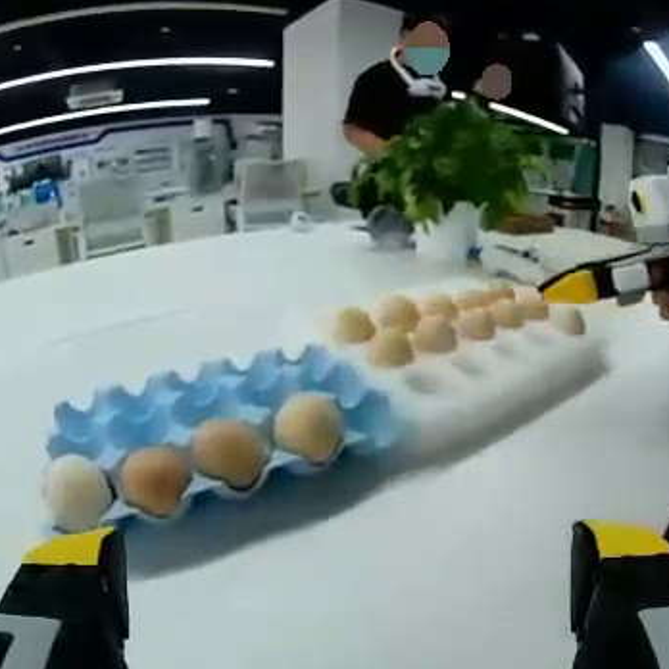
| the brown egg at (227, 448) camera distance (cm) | 21.0 |
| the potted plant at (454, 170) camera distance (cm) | 67.7 |
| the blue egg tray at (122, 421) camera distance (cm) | 25.1 |
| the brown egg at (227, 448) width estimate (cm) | 4.3 |
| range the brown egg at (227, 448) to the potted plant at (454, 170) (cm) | 65.3 |
